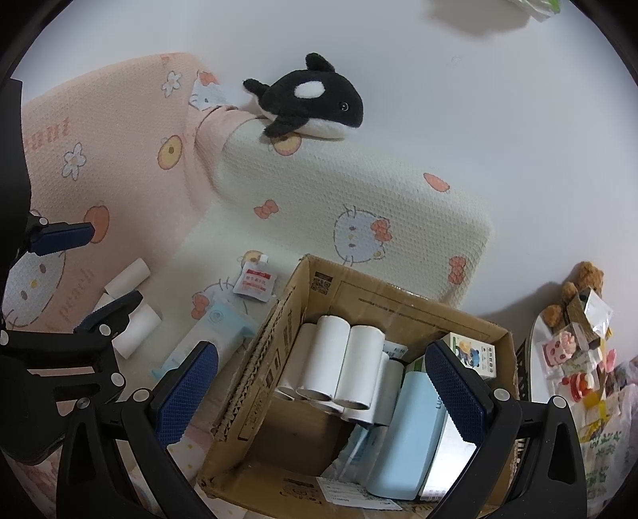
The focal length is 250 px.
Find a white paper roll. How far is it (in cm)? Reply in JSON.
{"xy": [322, 368], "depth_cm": 25.0}
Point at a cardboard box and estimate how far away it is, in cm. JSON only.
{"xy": [271, 447], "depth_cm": 26.3}
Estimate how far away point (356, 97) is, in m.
0.320
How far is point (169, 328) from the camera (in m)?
0.359
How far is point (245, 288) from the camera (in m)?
0.433
